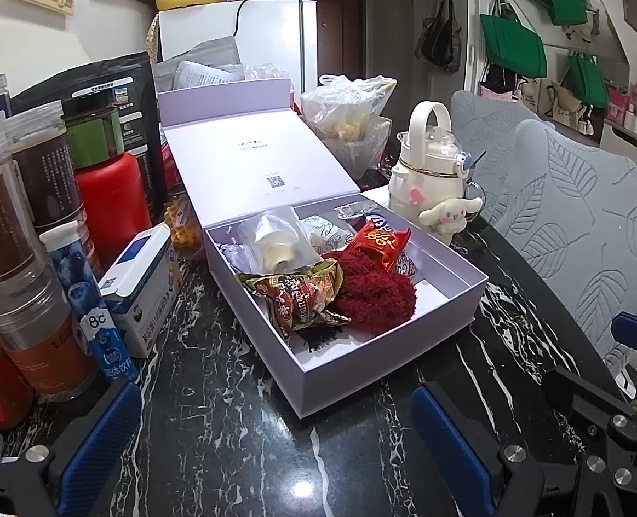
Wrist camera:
In camera coordinates, the red packet at (380, 244) has a depth of 0.331 m.
The distance from the green-and-brown snack bag at (295, 295) to the red canister at (110, 199) is 0.211 m.
In camera coordinates, the red canister at (110, 199) has a depth of 0.291 m.
In camera coordinates, the dark red fluffy cloth at (376, 292) has a depth of 0.292 m.
Straight-line distance, the blue-white carton at (140, 292) to the dark red fluffy cloth at (376, 292): 0.208 m.
The range from the camera to the green-and-brown snack bag at (295, 295) is 0.277 m.
From where the picture was taken, the open lilac box at (389, 369) is about 0.277 m away.
The blue-white carton at (140, 292) has a depth from the camera of 0.265 m.
